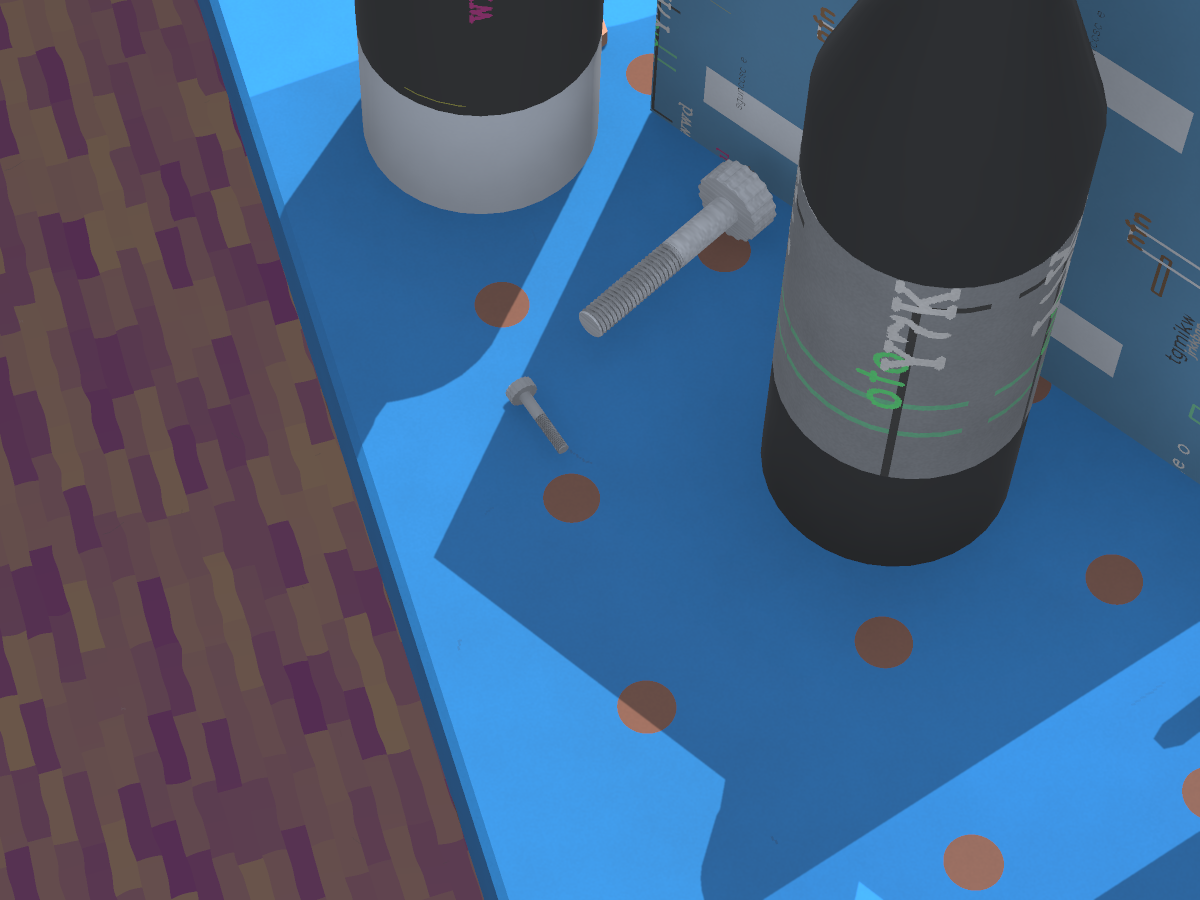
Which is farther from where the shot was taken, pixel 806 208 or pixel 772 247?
pixel 772 247

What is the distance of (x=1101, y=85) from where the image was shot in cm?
62.3

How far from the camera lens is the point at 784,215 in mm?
781

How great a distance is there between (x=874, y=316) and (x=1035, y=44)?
3.11 inches

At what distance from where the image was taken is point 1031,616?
723 mm

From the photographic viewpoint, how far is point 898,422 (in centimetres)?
67.5

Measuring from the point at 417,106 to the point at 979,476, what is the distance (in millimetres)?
162

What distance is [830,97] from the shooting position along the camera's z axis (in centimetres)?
61.6

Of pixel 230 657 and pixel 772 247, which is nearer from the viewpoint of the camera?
pixel 772 247

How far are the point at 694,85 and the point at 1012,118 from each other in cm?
18.6

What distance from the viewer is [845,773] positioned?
70.1cm

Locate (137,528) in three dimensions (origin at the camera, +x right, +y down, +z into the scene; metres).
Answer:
(-0.238, 0.040, 1.607)

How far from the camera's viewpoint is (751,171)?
764mm

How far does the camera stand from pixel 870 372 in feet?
2.174

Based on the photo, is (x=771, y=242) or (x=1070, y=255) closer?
(x=1070, y=255)

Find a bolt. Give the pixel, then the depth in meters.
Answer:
[524,396], 0.745 meters

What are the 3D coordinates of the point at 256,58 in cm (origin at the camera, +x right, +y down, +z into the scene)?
(-8.8, -10.1, 80.2)

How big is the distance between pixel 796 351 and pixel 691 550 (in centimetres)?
6.9
